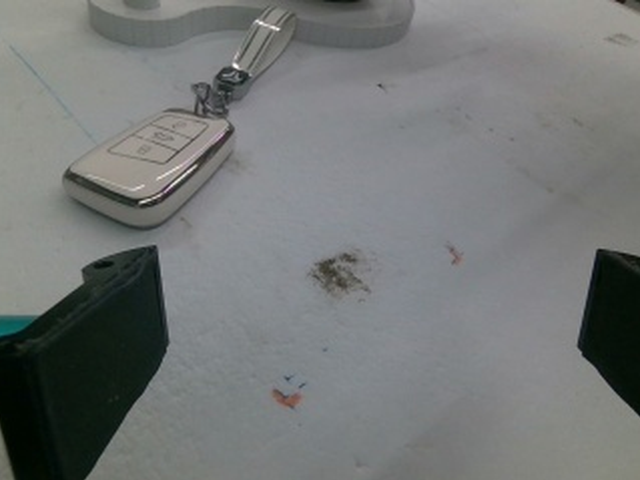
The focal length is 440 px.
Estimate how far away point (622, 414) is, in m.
0.160
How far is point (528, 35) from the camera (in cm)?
41.4
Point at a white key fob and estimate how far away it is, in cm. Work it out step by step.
Position in the image: (151, 165)
Endpoints: (90, 209), (229, 125)
Size in the image = sqrt((229 - 90)^2 + (209 - 125)^2) = 162 px
True size: about 6.8 cm
Distance = focal length * true size / size in the image = 440 * 6.8 / 162 = 18.5 cm
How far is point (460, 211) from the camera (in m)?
0.216
